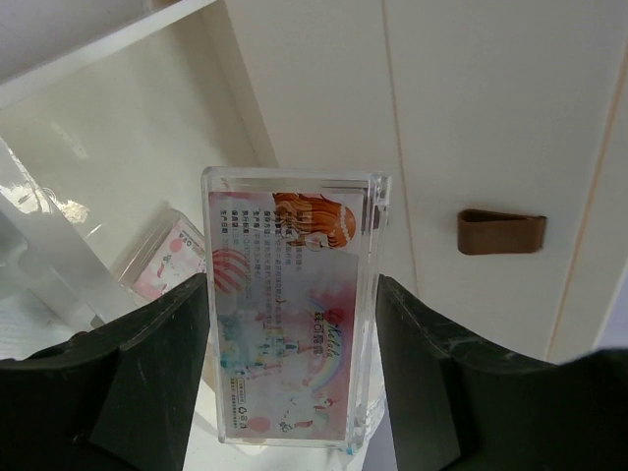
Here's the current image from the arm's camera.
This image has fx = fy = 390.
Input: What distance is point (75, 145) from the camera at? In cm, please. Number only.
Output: 20.0
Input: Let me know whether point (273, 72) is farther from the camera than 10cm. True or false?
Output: true
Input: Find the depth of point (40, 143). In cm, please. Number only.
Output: 18.6
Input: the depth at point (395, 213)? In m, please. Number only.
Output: 0.211
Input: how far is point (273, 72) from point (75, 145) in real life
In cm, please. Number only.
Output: 11.1
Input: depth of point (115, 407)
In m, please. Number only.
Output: 0.072
